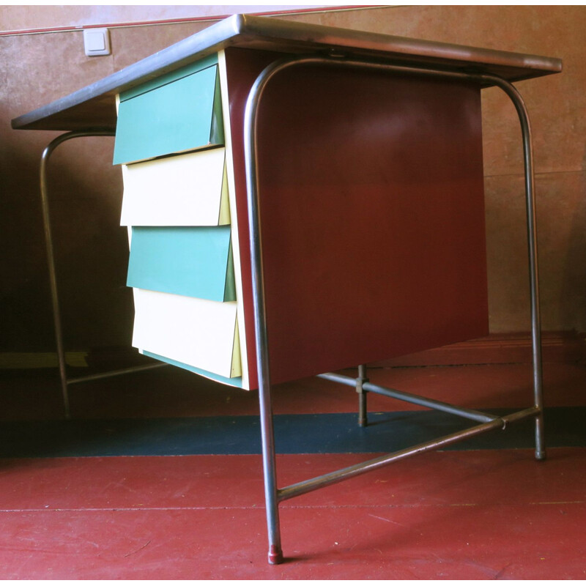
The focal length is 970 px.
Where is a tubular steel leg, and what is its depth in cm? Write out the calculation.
Position in the image: (262, 328)
Edges: (255, 83), (273, 562)
Size in pixels = √((273 − 255)² + (562 − 83)²) = 479 px
True size ≈ 74.4 cm
Distance = focal length × true size ÷ size in pixels = 970 × 74.4 ÷ 479 = 150.7 cm
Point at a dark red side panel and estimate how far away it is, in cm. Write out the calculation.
Position in the image: (361, 213)
Edges: (346, 69), (376, 360)
Size in pixels = √((376 − 346)² + (360 − 69)²) = 293 px
True size ≈ 49.5 cm
Distance = focal length × true size ÷ size in pixels = 970 × 49.5 ÷ 293 = 163.9 cm
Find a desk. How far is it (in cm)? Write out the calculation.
Position in the image: (305, 206)
Edges: (93, 85), (540, 349)
Size in pixels = √((540 − 93)² + (349 − 85)²) = 519 px
True size ≈ 86.7 cm
Distance = focal length × true size ÷ size in pixels = 970 × 86.7 ÷ 519 = 162.0 cm
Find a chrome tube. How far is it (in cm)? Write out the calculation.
Position in the image: (532, 254)
Edges: (515, 87), (544, 456)
Size in pixels = √((544 − 515)² + (456 − 87)²) = 370 px
True size ≈ 70.9 cm
Distance = focal length × true size ÷ size in pixels = 970 × 70.9 ÷ 370 = 185.9 cm
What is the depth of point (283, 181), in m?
1.537
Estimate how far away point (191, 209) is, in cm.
157.6
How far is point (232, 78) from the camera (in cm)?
147.6
